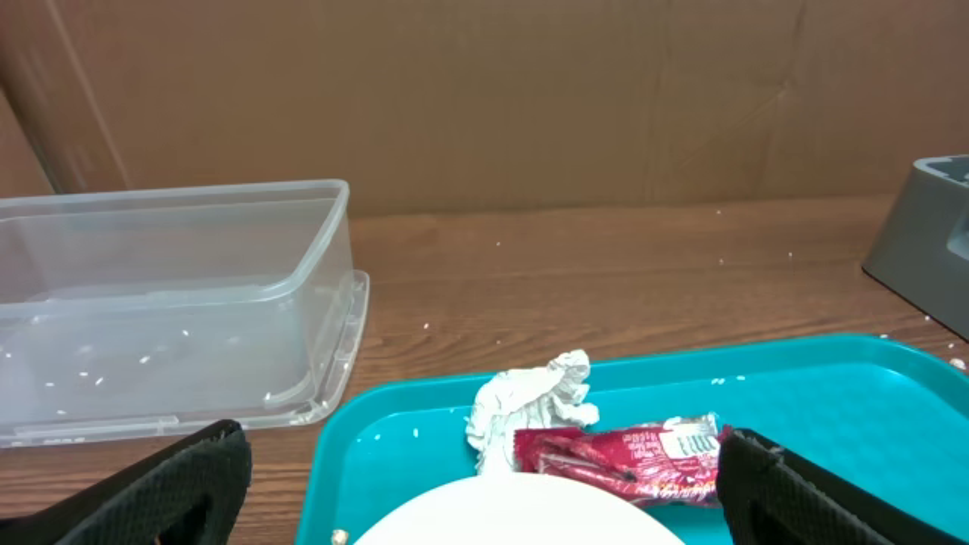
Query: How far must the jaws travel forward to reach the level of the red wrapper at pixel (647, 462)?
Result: approximately 0.13 meters
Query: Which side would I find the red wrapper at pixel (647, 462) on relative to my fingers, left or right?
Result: right
